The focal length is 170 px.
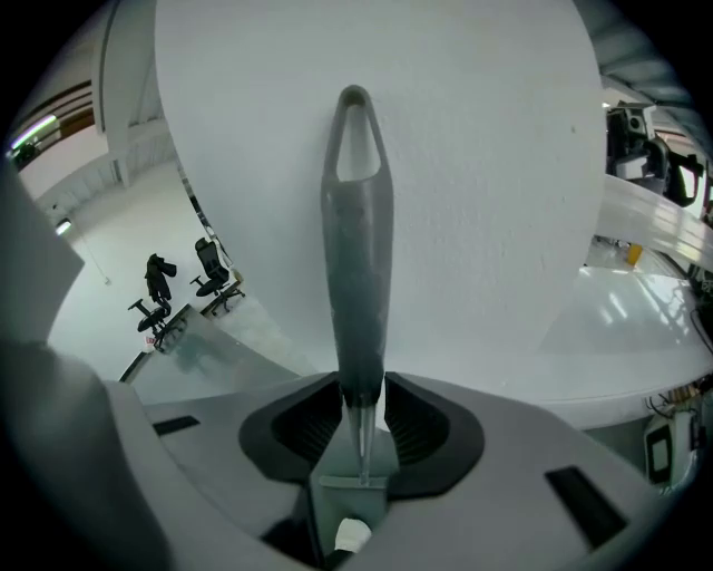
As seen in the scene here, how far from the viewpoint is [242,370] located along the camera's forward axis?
88.8cm

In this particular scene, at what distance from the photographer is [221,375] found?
85.7 centimetres

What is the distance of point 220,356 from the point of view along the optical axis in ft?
3.285

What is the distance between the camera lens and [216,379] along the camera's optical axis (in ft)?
2.715

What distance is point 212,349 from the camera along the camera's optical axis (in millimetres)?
1078

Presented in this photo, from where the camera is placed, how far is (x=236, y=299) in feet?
7.944

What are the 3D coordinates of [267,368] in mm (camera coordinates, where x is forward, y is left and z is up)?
(873, 562, -482)

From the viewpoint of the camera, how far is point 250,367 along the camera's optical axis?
90.5cm

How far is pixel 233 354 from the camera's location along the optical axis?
1012 mm

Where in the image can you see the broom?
(357, 245)
